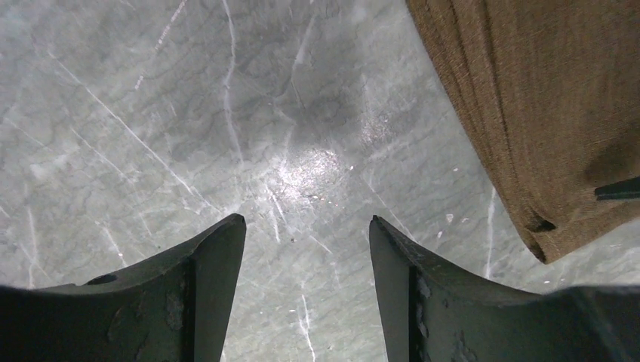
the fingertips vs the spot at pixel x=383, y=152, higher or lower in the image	lower
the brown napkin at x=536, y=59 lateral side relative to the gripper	right
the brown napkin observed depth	0.153 m
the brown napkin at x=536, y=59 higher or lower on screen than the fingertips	higher
